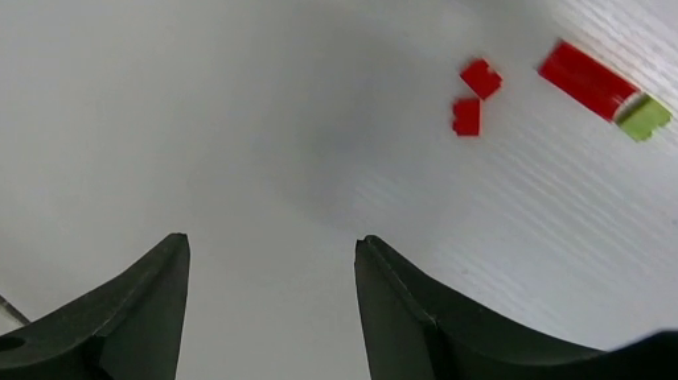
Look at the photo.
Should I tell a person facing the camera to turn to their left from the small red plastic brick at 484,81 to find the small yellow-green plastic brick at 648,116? yes
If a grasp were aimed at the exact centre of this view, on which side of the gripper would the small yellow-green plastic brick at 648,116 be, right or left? right
